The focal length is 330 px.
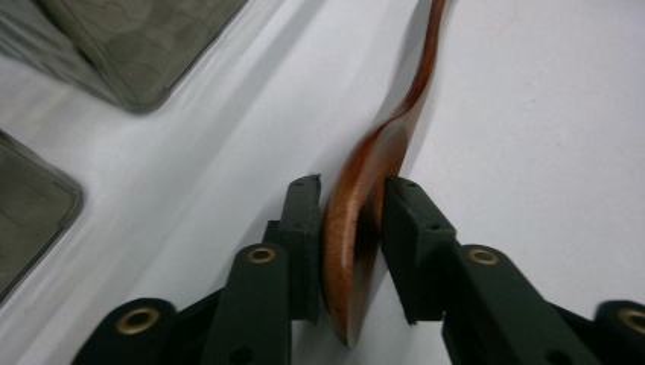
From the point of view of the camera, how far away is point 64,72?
4.69 inches

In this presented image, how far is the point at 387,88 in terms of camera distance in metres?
0.140

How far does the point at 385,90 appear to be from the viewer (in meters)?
0.140

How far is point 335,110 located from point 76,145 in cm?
9.9

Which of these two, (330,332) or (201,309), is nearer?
(201,309)

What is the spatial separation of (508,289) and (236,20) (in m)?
0.150

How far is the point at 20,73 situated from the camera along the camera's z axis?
132mm

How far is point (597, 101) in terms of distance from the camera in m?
0.143

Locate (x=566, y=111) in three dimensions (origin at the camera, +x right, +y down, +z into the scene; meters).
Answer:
(0.104, -0.030, 0.140)

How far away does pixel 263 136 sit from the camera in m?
0.128

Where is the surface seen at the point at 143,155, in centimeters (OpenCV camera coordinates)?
(-6.7, -1.0, 12.3)

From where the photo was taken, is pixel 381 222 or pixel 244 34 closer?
pixel 381 222

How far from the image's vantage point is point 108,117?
0.417ft

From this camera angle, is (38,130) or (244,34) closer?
(38,130)

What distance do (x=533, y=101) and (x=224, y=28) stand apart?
0.452 feet

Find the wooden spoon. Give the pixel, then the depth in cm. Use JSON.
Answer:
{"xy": [364, 206], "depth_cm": 8.5}

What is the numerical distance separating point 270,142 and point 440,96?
0.074m

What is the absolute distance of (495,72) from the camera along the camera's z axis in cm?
14.7
